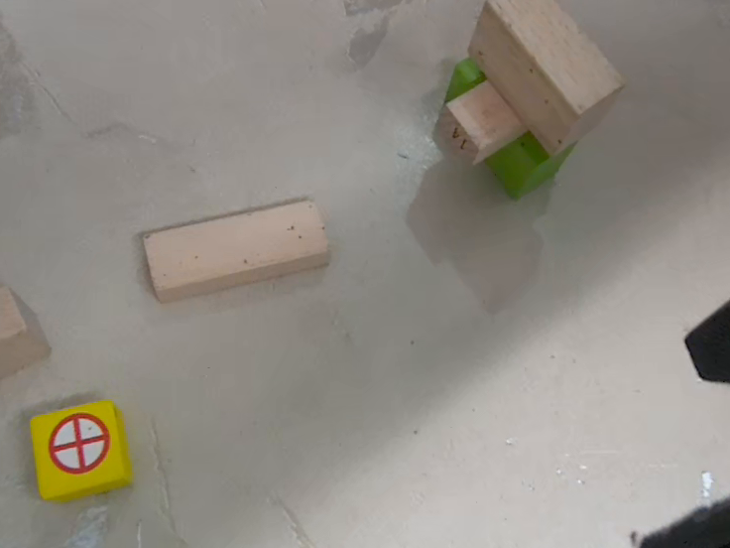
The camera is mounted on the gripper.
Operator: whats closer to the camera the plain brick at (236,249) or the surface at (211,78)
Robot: The plain brick at (236,249)
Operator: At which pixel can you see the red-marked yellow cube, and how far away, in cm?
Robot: (77,448), 25.1 cm
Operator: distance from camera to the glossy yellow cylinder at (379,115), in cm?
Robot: Not in frame
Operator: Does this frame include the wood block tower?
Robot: Yep
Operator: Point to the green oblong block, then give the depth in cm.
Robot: (524,170), 31.9 cm
